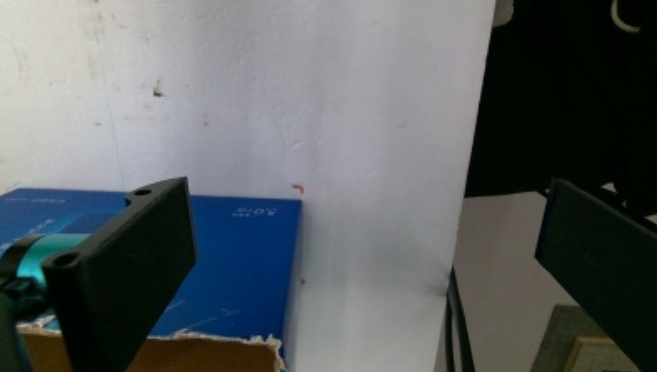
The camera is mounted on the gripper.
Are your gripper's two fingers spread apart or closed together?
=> They are spread wide apart.
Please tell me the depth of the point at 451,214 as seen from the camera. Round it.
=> roughly 0.32 m
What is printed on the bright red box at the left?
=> The box at the left is blue rather than red, and it has some small pale printing on it.
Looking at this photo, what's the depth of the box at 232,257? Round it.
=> roughly 0.22 m
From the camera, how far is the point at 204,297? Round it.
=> roughly 0.19 m
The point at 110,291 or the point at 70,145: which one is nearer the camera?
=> the point at 110,291
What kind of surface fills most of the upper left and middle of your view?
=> A white, slightly marked surface
